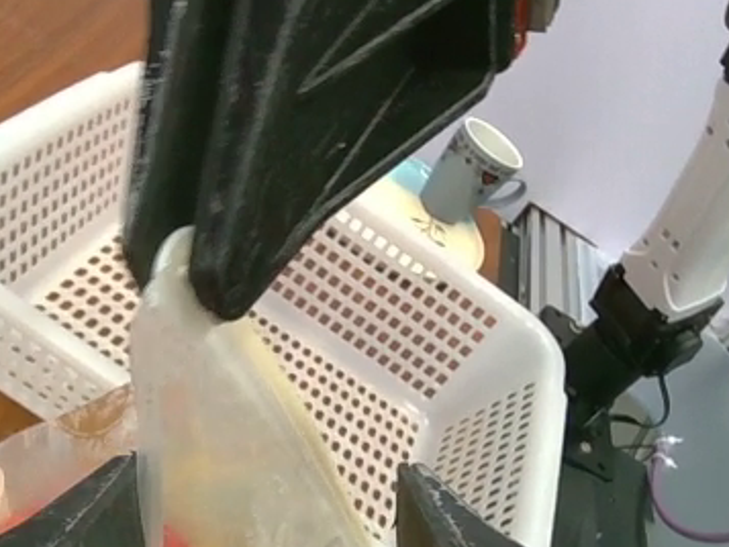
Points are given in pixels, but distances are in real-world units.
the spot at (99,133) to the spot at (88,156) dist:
1.5 cm
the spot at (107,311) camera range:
49.6 cm
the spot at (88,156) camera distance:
48.3 cm
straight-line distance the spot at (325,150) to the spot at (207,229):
3.0 cm
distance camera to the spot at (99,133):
48.3 cm
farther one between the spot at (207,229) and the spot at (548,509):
the spot at (548,509)
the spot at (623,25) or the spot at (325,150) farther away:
the spot at (623,25)
